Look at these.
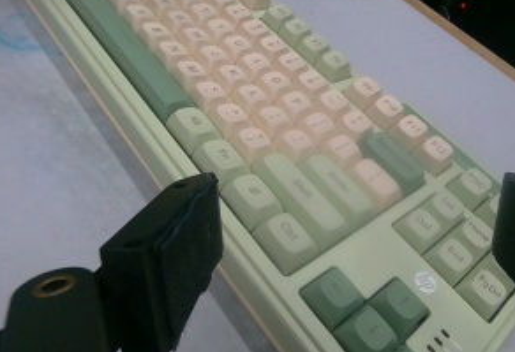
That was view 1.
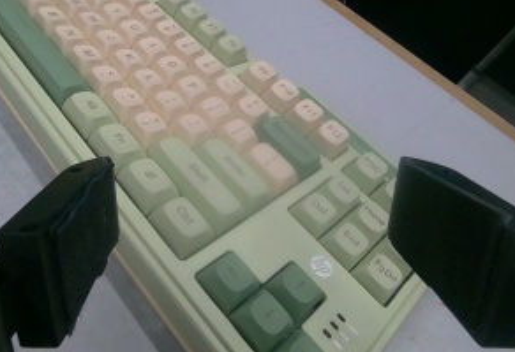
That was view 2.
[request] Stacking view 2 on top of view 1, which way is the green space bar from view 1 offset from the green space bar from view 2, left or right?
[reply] right
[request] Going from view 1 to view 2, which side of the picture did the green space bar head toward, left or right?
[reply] left
